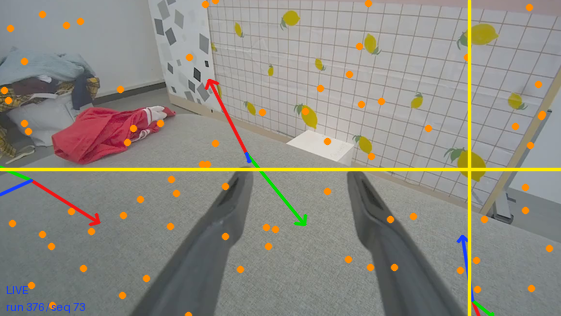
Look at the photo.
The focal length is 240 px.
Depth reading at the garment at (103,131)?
43.2cm from the camera.
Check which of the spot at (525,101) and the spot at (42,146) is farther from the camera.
The spot at (42,146) is further away.
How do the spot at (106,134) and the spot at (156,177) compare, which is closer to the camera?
I'd say the spot at (156,177).
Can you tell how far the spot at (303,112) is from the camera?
Looks like 102.5cm.
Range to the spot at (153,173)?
38.2cm, roughly.
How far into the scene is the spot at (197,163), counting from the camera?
The camera is 40.7cm from the spot at (197,163).
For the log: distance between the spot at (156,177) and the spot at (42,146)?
Looks like 136.2cm.
